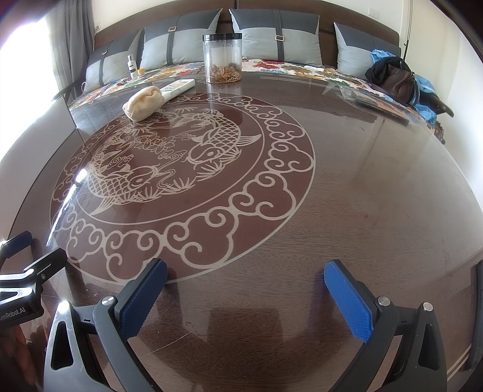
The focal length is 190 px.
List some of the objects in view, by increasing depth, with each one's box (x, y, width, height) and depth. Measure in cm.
1. beige cloth pouch: [123, 86, 42, 36]; 20.9 cm
2. clear plastic jar: [203, 33, 39, 51]; 28.3 cm
3. floral fabric cover: [69, 59, 374, 82]; 74.8 cm

